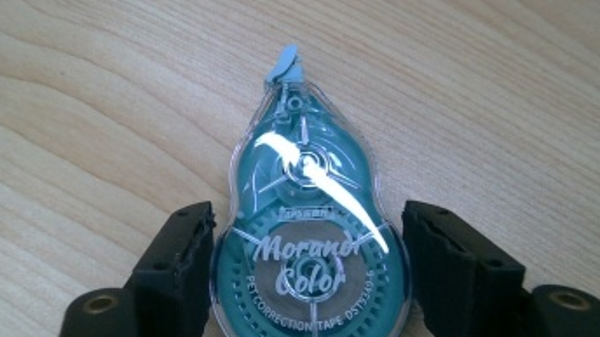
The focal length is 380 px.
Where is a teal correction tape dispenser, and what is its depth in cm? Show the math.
Pixel: (313, 283)
Edges: (217, 250), (376, 190)
Span in pixels = √((376 - 217)² + (250 - 190)²) = 170 px
Real span ≈ 3.9 cm
Distance from the camera = focal length × real span / span in pixels = 380 × 3.9 / 170 = 8.7 cm
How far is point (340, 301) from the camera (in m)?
0.082
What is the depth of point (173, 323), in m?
0.067
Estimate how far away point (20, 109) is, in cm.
12.4
